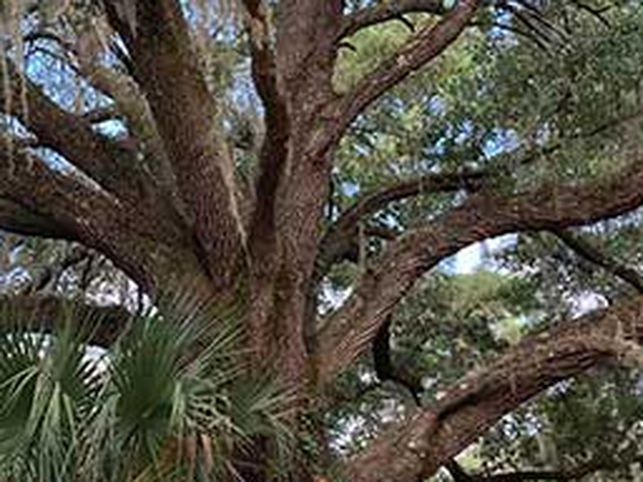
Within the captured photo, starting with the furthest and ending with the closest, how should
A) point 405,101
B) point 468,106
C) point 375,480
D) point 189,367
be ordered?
point 405,101 > point 468,106 > point 375,480 > point 189,367

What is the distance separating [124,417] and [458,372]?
23.8 feet

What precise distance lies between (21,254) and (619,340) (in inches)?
240

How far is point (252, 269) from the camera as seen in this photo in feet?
25.6

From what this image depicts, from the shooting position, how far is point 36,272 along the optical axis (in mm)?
10897

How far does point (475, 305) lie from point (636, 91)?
508 cm

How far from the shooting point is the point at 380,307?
8.37m

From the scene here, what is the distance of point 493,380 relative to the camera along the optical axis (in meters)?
7.75

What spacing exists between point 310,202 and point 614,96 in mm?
2383

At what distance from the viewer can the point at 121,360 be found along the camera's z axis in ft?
20.4

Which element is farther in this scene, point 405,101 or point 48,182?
point 405,101

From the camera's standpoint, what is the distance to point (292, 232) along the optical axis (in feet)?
26.7

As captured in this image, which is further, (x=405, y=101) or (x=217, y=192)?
(x=405, y=101)

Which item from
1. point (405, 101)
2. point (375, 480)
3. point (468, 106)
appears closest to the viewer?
point (375, 480)

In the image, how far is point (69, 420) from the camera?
6.12 metres

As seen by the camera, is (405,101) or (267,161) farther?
(405,101)

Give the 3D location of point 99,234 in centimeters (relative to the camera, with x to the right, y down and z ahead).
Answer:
(-157, -4, 810)

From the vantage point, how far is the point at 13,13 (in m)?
6.38

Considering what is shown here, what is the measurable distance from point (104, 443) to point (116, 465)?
5.3 inches

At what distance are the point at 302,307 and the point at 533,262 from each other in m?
4.78

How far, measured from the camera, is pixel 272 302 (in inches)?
309

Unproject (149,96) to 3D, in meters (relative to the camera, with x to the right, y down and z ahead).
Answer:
(-1.18, -1.00, 7.89)

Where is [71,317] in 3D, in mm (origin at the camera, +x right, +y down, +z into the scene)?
(-1455, 448, 6648)
